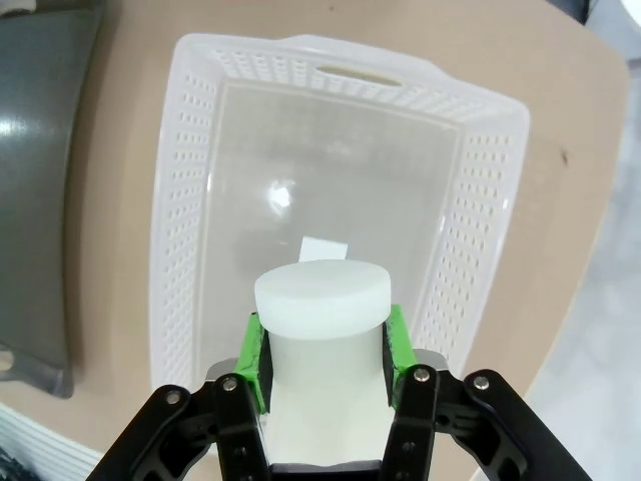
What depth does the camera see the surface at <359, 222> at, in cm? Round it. 27 centimeters
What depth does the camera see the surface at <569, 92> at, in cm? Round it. 25 centimeters
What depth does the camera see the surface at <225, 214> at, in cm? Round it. 27 centimeters
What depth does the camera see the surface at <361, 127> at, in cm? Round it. 25 centimeters
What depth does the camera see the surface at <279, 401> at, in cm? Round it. 13 centimeters
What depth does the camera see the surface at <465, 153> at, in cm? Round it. 25 centimeters
